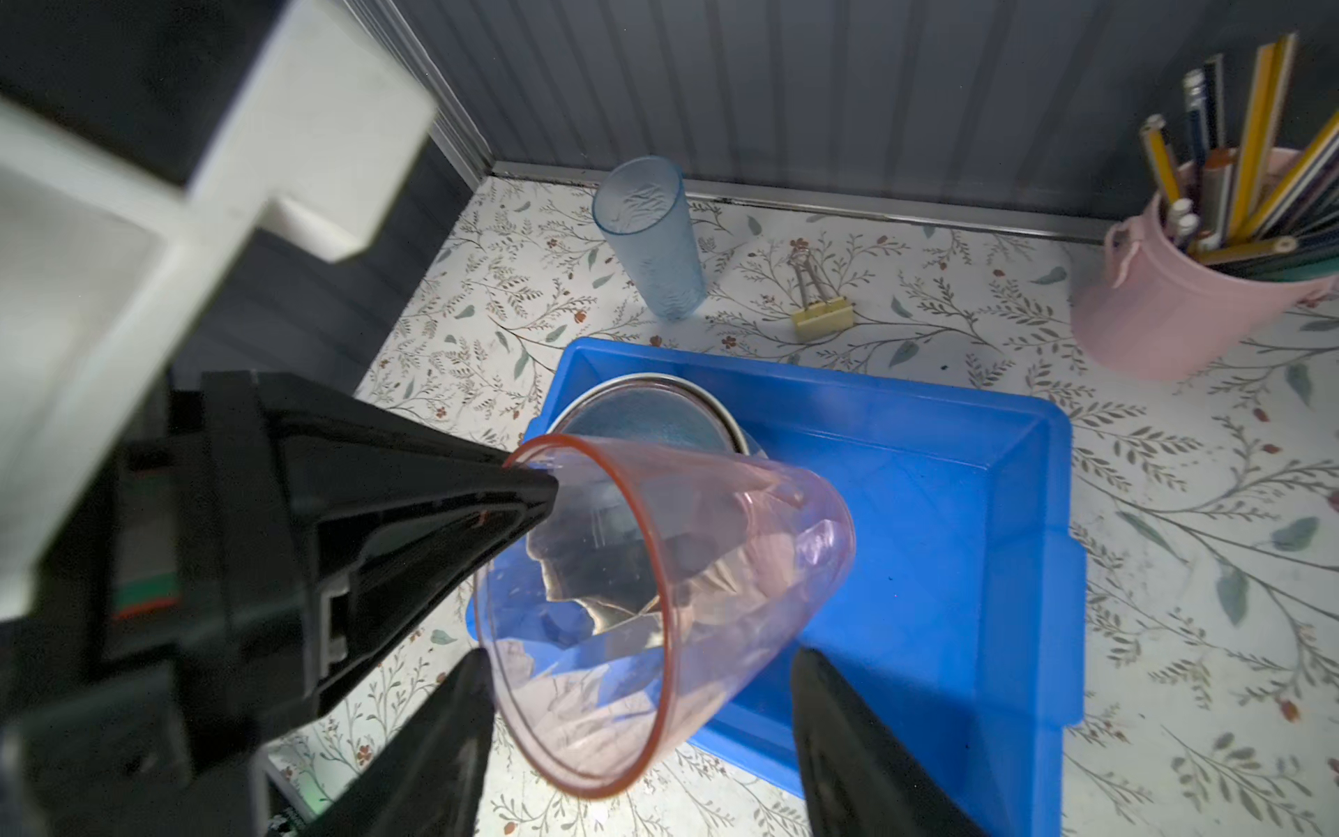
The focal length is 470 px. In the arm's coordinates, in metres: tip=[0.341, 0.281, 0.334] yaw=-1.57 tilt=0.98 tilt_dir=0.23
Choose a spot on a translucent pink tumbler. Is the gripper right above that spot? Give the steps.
Translucent pink tumbler: pixel (690, 617)
Where the gripper would land: (654, 674)
Offset right in the picture: about 0.009 m
Offset up in the picture: about 0.011 m
Picture right, in the arm's axes = (cos(yaw), sin(yaw)) = (cos(-1.57), sin(-1.57)) = (0.001, -1.000)
Picture up, in the arm's axes = (-sin(yaw), cos(yaw)) = (1.000, 0.001)
Move = offset right * picture right + offset up * picture up = 0.009 * (0.001, -1.000) + 0.011 * (1.000, 0.001) = (0.011, -0.009) m
New position = tip + move = (0.341, 0.281) + (0.011, -0.009) = (0.352, 0.272) m
Distance to move = sqrt(0.011^2 + (-0.009)^2) = 0.014 m
Lined up (within 0.02 m)? 0.014 < 0.02, so yes
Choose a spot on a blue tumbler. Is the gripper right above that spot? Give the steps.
Blue tumbler: pixel (639, 210)
Where the gripper would land: (654, 674)
Offset right in the picture: about -0.072 m
Offset up in the picture: about 0.377 m
Picture right, in the arm's axes = (cos(yaw), sin(yaw)) = (cos(-1.57), sin(-1.57)) = (0.001, -1.000)
Picture up, in the arm's axes = (-sin(yaw), cos(yaw)) = (1.000, 0.001)
Move = offset right * picture right + offset up * picture up = -0.072 * (0.001, -1.000) + 0.377 * (1.000, 0.001) = (0.377, 0.072) m
New position = tip + move = (0.341, 0.281) + (0.377, 0.072) = (0.718, 0.353) m
Distance to move = sqrt(0.377^2 + 0.072^2) = 0.384 m
Lined up (within 0.02 m)? 0.384 >= 0.02, so no
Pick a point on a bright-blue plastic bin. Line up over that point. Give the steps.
Bright-blue plastic bin: pixel (950, 626)
Where the gripper would land: (654, 674)
Offset right in the picture: about 0.131 m
Offset up in the picture: about 0.025 m
Picture right, in the arm's axes = (cos(yaw), sin(yaw)) = (cos(-1.57), sin(-1.57)) = (0.001, -1.000)
Picture up, in the arm's axes = (-sin(yaw), cos(yaw)) = (1.000, 0.001)
Move = offset right * picture right + offset up * picture up = 0.131 * (0.001, -1.000) + 0.025 * (1.000, 0.001) = (0.025, -0.131) m
New position = tip + move = (0.341, 0.281) + (0.025, -0.131) = (0.366, 0.150) m
Distance to move = sqrt(0.025^2 + (-0.131)^2) = 0.133 m
Lined up before moving (within 0.02 m)? 0.133 >= 0.02, so no
